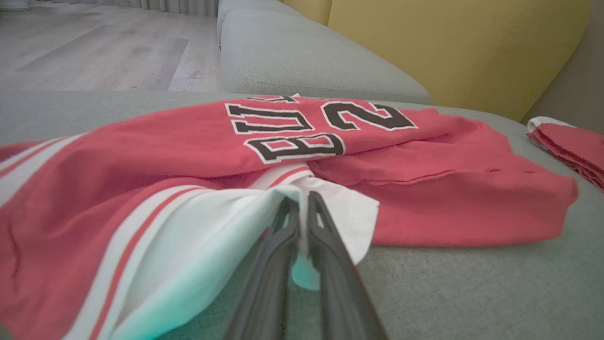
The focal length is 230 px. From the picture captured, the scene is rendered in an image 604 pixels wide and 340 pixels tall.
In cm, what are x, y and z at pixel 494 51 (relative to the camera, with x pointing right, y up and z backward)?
(47.0, 31.3, -53.9)

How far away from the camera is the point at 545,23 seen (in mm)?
492

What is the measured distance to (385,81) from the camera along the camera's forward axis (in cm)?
58.4

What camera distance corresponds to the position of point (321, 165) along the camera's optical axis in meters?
0.16

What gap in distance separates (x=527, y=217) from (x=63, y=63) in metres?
1.86

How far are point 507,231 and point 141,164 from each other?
0.756 ft

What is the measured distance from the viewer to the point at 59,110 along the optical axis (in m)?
0.21

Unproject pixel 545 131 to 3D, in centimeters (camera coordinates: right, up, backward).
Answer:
(37.7, 7.4, -33.8)

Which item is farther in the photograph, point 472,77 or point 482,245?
point 472,77

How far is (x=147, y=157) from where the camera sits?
0.11 meters

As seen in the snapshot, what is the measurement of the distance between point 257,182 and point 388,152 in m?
0.11

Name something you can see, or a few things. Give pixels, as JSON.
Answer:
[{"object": "white fabric", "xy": [331, 208]}]

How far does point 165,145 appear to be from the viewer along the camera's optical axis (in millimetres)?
119

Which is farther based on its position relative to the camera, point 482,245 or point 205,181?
point 482,245

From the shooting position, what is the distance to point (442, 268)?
0.470 ft

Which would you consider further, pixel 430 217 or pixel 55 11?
pixel 55 11

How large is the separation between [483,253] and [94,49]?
80.93 inches

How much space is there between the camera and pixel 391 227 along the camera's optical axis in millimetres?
151
